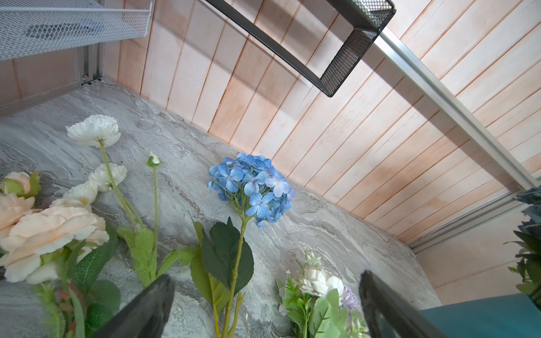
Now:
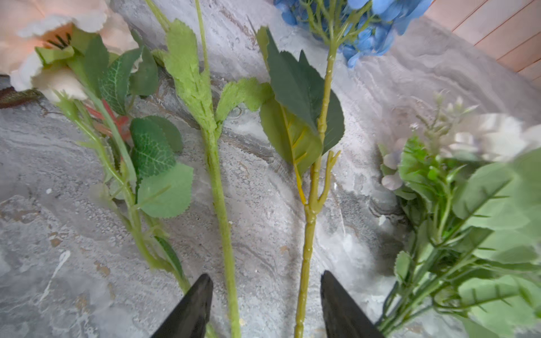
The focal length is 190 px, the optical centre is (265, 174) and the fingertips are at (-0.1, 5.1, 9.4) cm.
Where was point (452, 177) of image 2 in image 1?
[307, 305]
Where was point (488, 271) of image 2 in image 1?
out of view
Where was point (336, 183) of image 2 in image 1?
[247, 313]
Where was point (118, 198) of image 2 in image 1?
out of view
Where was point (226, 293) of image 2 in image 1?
out of view
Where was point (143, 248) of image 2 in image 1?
out of view
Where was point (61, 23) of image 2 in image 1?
[66, 242]
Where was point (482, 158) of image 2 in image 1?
[315, 294]
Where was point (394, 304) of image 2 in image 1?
out of view
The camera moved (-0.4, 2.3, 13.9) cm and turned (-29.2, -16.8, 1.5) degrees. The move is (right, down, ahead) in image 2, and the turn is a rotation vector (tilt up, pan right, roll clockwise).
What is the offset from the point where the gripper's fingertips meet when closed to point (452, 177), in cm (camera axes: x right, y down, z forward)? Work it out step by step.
Same point in image 1: (307, 305)
Lens distortion: small
With the camera's turn undone = (307, 305) rotated by (29.2, 16.8, -1.5) degrees = (360, 196)
Parallax in x = 360 - 452 = -92 px
Pixels from centre = 360 - 265 = 95 px
Depth = (focal length · move right - pixels from centre · move ahead) / parallax = (190 · (-0.4) - 95 · 13.9) / (-92) = (-76 - 1320.5) / (-92) = -1396.5 / (-92) = 15.2 cm
Right of the camera = (x - centre x) · depth / focal length = (452 - 265) · 15.2 / 190 = 15.0 cm
Down from the camera = (y - centre y) · depth / focal length = (177 - 174) · 15.2 / 190 = 0.2 cm
Offset = (right, down, depth) - fingertips = (15.0, 0.2, 15.2) - (-0.1, 5.1, 9.4) = (15.1, -4.9, 5.8) cm
Between the fingers? no
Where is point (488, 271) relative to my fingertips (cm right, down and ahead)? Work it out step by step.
Same point in image 1: out of view, so can't triangulate
Depth by eye ≈ 15.0 cm
Right of the camera ≈ 17.8 cm
Down from the camera ≈ 7.2 cm
Offset = (right, down, depth) - fingertips = (17.8, 7.2, 15.0) - (-0.1, 5.1, 9.4) = (17.9, 2.1, 5.6) cm
Between the fingers? no
